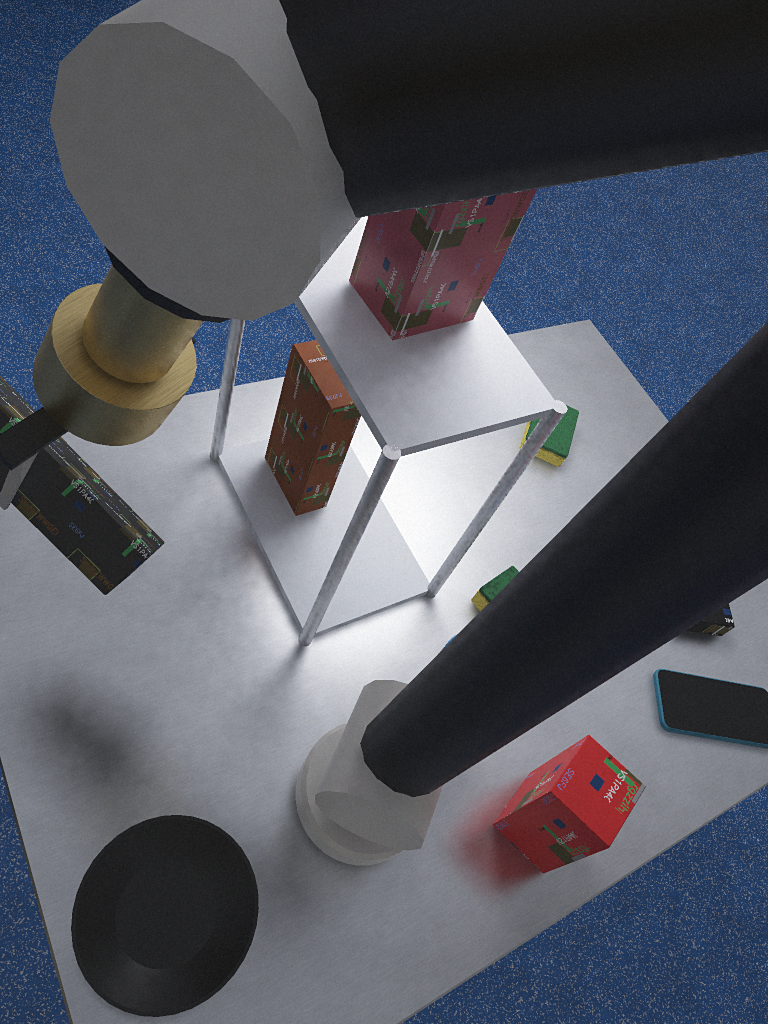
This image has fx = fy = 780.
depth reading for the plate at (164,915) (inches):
24.8
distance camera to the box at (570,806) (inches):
25.4
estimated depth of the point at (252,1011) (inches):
24.2
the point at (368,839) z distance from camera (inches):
25.5
